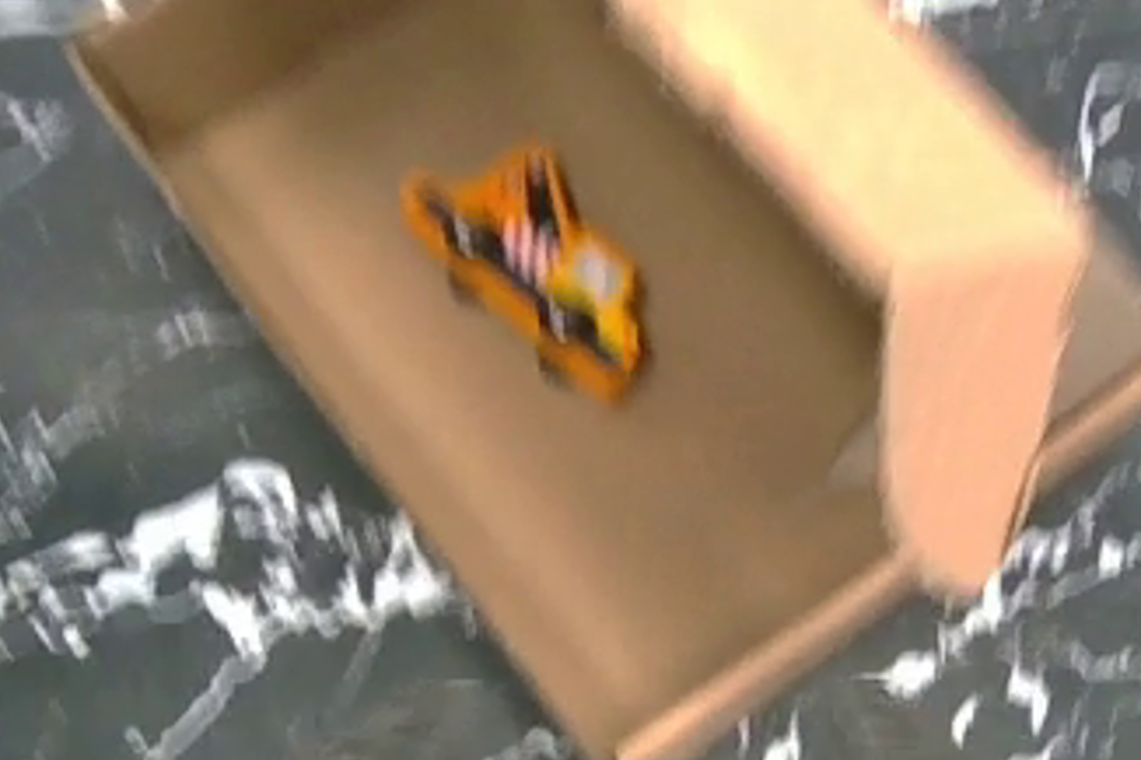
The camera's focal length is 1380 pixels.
Q1. The box located at 638,401 won't move. To reach it, does the car go up or down in the image?
A1. down

Q2. Is the car over 4 inches wide?
A2. No.

